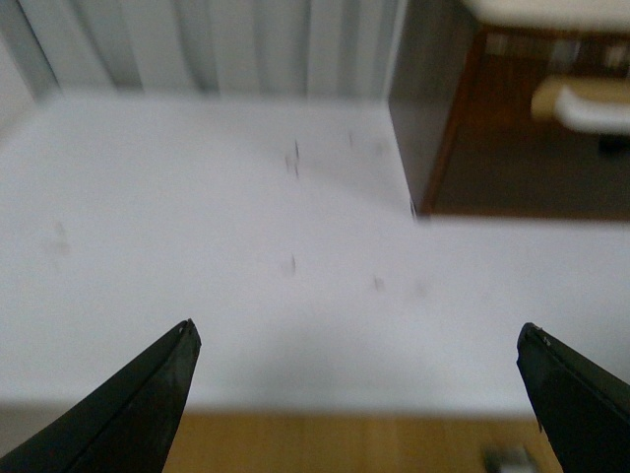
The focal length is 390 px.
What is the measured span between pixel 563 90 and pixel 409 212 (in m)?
0.18

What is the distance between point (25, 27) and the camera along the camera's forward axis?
54.5 cm

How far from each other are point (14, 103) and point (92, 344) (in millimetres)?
429

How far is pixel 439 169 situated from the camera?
15.43 inches

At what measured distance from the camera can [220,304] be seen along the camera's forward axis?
13.79 inches

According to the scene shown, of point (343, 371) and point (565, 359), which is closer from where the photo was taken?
point (565, 359)

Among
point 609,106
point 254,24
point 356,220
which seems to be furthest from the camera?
point 254,24

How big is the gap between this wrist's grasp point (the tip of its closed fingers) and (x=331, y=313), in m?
0.25

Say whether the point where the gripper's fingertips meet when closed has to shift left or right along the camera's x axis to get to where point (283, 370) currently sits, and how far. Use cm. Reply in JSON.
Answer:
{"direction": "left", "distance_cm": 3.4}

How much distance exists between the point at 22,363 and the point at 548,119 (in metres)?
0.49

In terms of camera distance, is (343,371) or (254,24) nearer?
(343,371)

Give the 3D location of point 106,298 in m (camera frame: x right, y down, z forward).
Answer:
(-0.187, 0.050, 0.351)

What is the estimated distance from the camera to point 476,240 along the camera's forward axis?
419 mm

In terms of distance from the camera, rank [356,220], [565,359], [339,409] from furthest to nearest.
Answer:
[356,220] → [339,409] → [565,359]

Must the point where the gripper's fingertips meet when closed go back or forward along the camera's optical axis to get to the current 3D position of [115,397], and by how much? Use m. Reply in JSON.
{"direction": "back", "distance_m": 0.030}

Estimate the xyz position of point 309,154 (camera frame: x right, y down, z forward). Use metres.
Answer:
(-0.007, -0.117, 0.523)

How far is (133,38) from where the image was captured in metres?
0.55

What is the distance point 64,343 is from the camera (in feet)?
1.04

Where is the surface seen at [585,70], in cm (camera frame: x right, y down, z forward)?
(22.1, -14.0, 31.7)

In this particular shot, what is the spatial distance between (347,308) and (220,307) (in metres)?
0.11

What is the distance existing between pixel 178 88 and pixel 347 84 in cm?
26.5

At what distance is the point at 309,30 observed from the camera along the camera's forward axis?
54.6 centimetres

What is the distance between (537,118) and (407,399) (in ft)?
0.88

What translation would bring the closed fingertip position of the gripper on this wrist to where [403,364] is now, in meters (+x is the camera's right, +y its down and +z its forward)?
(0.063, 0.078, 0.217)

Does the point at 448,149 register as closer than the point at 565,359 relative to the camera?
No

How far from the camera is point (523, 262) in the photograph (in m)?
0.40

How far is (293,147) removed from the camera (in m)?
0.53
